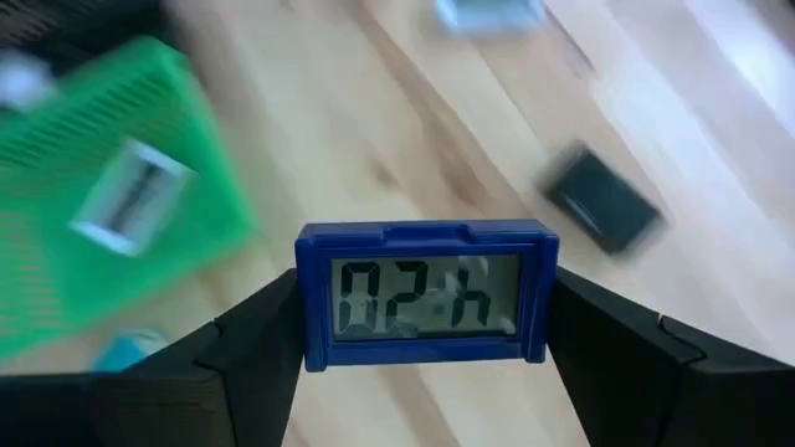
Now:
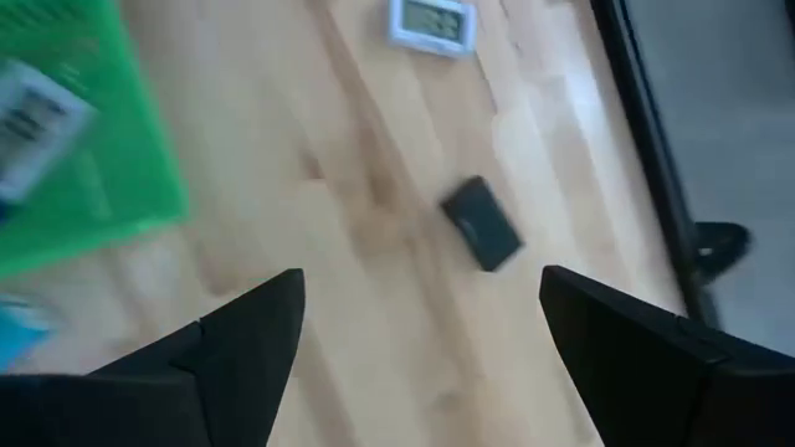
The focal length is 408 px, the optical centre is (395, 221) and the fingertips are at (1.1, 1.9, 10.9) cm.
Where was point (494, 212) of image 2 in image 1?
[613, 185]
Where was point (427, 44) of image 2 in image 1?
[489, 23]
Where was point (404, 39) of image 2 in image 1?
[461, 26]
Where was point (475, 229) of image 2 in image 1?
[588, 208]
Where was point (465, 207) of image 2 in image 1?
[571, 186]
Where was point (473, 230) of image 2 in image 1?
[586, 209]
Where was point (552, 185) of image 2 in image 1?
[697, 140]
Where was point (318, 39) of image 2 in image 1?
[376, 53]
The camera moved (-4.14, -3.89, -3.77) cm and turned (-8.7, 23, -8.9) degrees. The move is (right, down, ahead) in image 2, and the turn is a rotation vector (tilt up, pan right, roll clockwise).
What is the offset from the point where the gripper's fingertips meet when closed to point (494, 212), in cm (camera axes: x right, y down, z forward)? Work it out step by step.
In image 1: (613, 185)
Lens distortion: small
Corrected for the turn = (613, 185) rotated by (8.7, -23, 8.9) degrees = (441, 148)
Shift in y = 148 - 212 = -64 px
Pixels from centre = 148 - 221 = -73 px
Depth = (focal length * move down - pixels from centre * move ahead) / shift = (408 * (-3.89) - (-73) * (-3.77)) / (-64) = (-1587.12 - 275.21) / (-64) = -1862.33 / (-64) = 29.1 cm
Right of the camera = (x - centre x) * depth / focal length = (494 - 395) * 29.1 / 408 = 7.1 cm
Down from the camera = (y - centre y) * depth / focal length = (212 - 221) * 29.1 / 408 = -0.6 cm
Offset = (right, down, depth) - fingertips = (7.1, -0.6, 29.1) - (1.1, 1.9, 10.9) = (6.0, -2.5, 18.2) cm
Between the fingers? no
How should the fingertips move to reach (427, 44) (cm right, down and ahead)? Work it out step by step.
In image 1: (489, 23)
Lens distortion: small
Corrected for the turn = (489, 23) rotated by (8.7, -23, 8.9) degrees = (361, -48)
Shift in y = -48 - 44 = -92 px
Pixels from centre = -48 - 221 = -269 px
Depth = (focal length * move down - pixels from centre * move ahead) / shift = (408 * (-3.89) - (-269) * (-3.77)) / (-92) = (-1587.12 - 1014.13) / (-92) = -2601.25 / (-92) = 28.3 cm
Right of the camera = (x - centre x) * depth / focal length = (427 - 395) * 28.3 / 408 = 2.2 cm
Down from the camera = (y - centre y) * depth / focal length = (44 - 221) * 28.3 / 408 = -12.3 cm
Offset = (right, down, depth) - fingertips = (2.2, -12.3, 28.3) - (1.1, 1.9, 10.9) = (1.1, -14.2, 17.4) cm
Between the fingers? no
